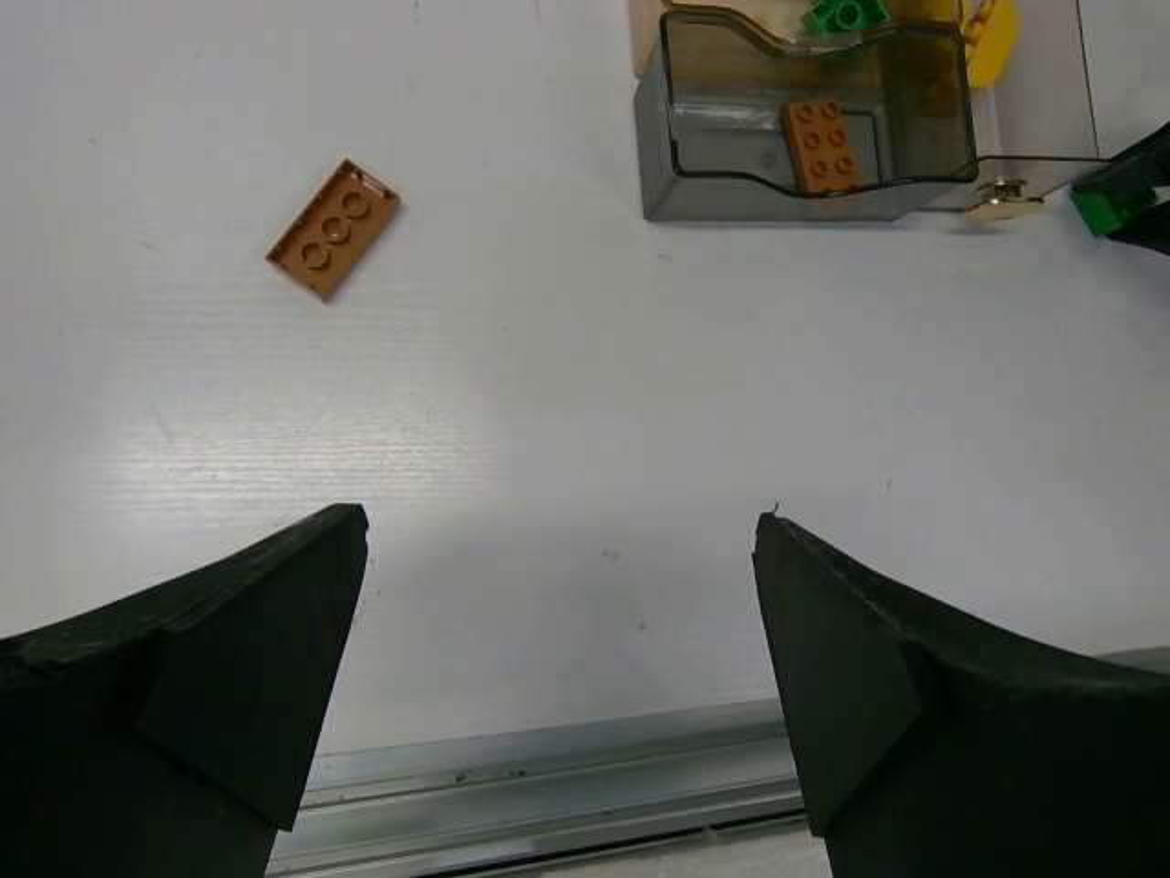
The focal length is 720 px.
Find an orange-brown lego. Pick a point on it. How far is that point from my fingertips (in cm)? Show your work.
Where the fingertips would meet: at (555, 526), depth ≈ 14.9 cm
Orange-brown lego: at (348, 214), depth ≈ 34.5 cm
Ahead = object depth − fingertip depth = 34.5 − 14.9 = 19.6 cm
Right of the fingertips ≈ -10.8 cm
Down from the fingertips ≈ -12.8 cm
Total distance = √(ahead² + right² + down²) = √(19.6² + (-10.8)² + (-12.8)²) = 25.8 cm
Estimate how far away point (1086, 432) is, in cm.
42.9
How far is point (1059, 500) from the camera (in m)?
0.422
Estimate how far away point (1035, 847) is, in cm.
6.1
